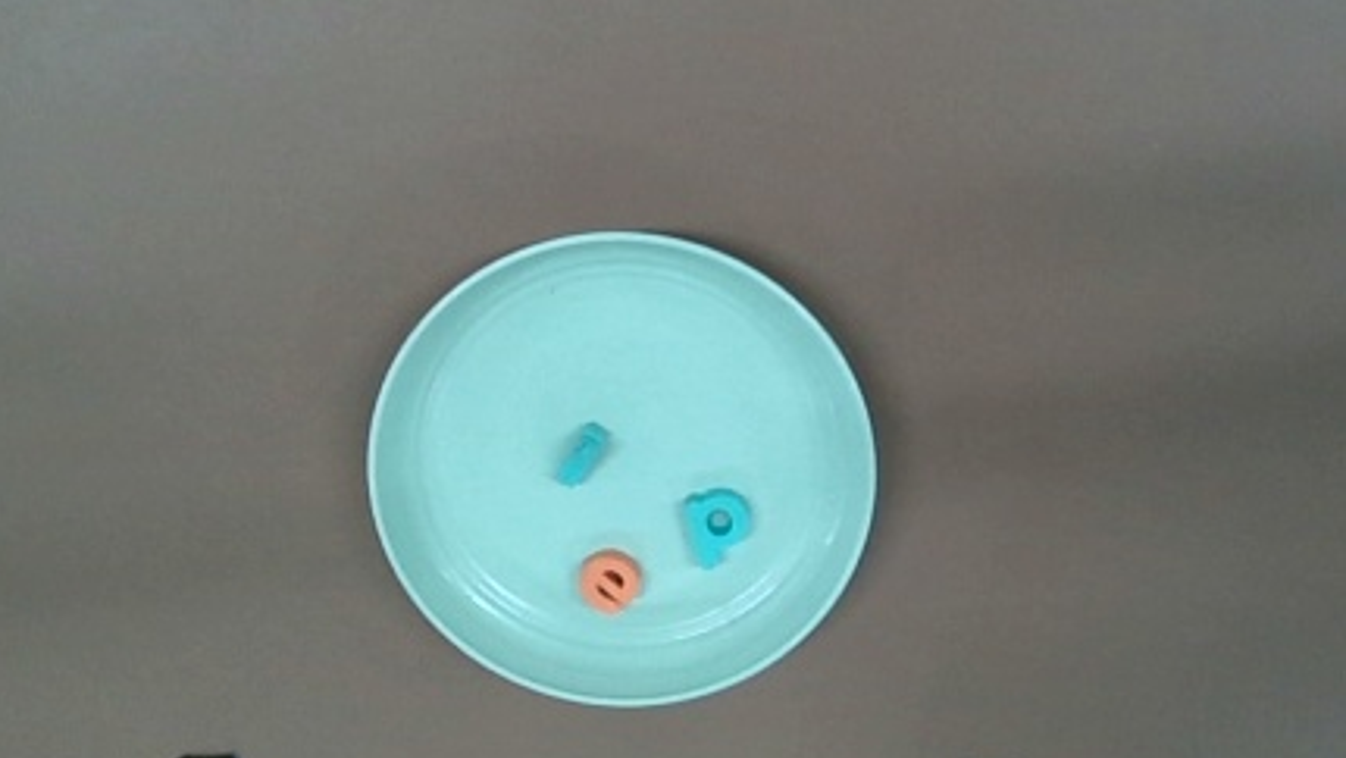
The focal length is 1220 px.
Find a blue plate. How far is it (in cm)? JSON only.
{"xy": [643, 336], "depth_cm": 48.1}
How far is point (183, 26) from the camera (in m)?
0.457
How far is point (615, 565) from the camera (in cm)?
50.1
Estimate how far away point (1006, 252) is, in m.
0.471
